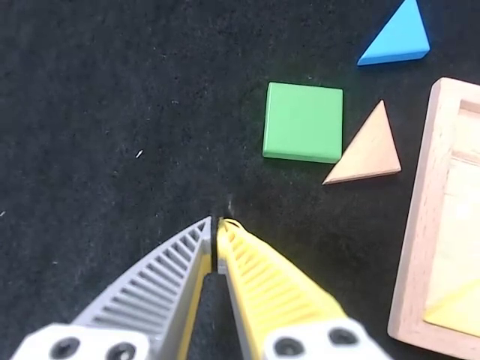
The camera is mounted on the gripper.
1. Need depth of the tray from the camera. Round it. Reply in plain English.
The estimated depth of the tray from the camera is 14 cm.
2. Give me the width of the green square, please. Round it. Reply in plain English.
The green square is approximately 3 cm in width.
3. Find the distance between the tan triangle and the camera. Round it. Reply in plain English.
From where the picture was taken, the tan triangle is about 15 cm away.
